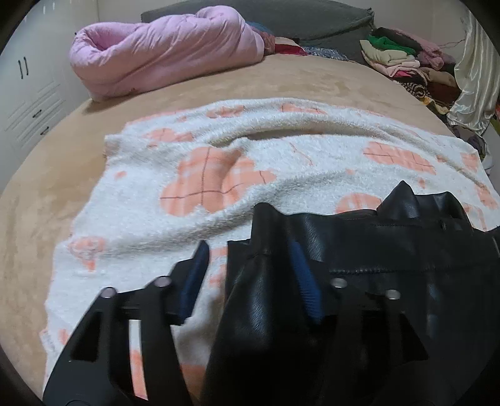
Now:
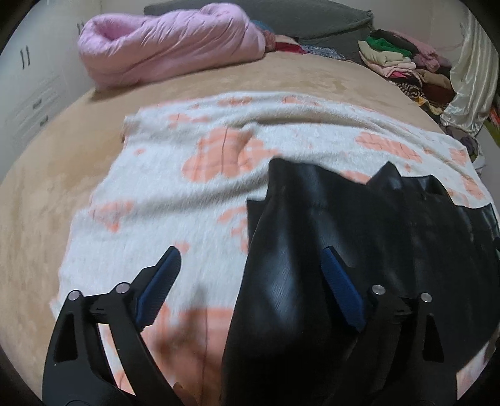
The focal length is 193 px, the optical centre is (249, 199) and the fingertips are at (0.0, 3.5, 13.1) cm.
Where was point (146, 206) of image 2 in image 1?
[118, 246]
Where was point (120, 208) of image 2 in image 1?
[94, 245]
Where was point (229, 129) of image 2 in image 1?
[213, 148]
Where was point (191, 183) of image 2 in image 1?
[168, 216]
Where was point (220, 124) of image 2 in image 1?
[204, 141]
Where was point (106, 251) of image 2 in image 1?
[84, 289]
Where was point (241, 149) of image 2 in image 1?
[226, 172]
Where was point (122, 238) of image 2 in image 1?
[98, 278]
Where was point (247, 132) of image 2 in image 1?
[234, 150]
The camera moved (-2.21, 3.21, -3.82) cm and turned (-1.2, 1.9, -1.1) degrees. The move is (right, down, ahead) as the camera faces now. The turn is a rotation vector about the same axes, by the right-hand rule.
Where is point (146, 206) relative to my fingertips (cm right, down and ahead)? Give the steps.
In image 1: (118, 246)
Lens distortion: too large to triangulate
Depth by eye: about 19.5 cm
Right of the camera: about -11.7 cm
Down from the camera: about 0.9 cm
Offset = (right, down, depth) - fingertips = (-11.7, 0.9, 19.5) - (0.0, 3.5, 13.1) = (-11.7, -2.6, 6.4) cm
Would the fingertips close on that exact spot? no
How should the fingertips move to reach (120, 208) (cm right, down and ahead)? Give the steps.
In image 1: (94, 245)
Lens distortion: too large to triangulate
Depth by eye: about 19.1 cm
Right of the camera: about -15.2 cm
Down from the camera: about 1.1 cm
Offset = (right, down, depth) - fingertips = (-15.2, 1.1, 19.1) - (0.0, 3.5, 13.1) = (-15.2, -2.4, 6.0) cm
Would the fingertips close on that exact spot? no
